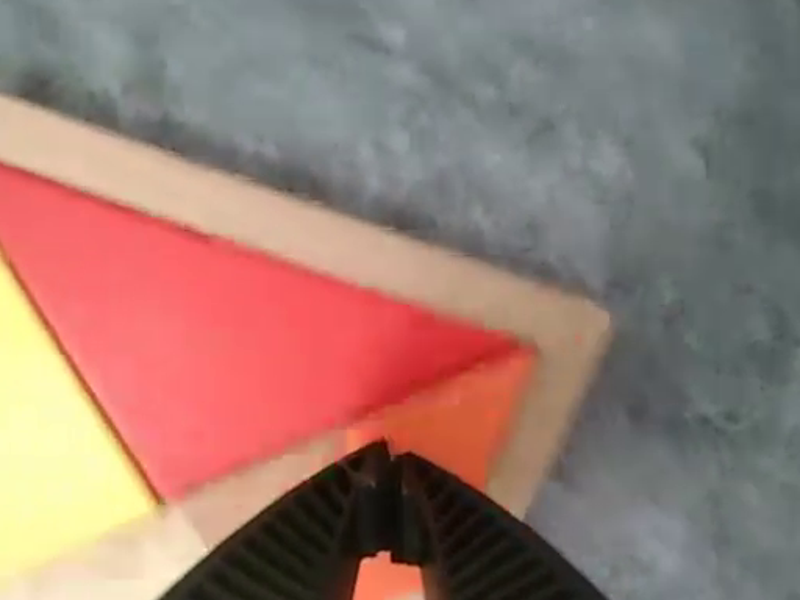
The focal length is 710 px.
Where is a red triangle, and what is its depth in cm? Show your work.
Location: (221, 353)
Edge pixels: (150, 482), (231, 244)
Size in pixels = sqrt((231 - 150)^2 + (482 - 244)^2) = 251 px
True size ≈ 4.6 cm
Distance = focal length * true size / size in pixels = 710 * 4.6 / 251 = 13.0 cm
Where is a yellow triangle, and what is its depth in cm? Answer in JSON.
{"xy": [33, 475], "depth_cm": 12.9}
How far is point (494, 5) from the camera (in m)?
0.117
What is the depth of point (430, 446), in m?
0.127
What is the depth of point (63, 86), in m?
0.122
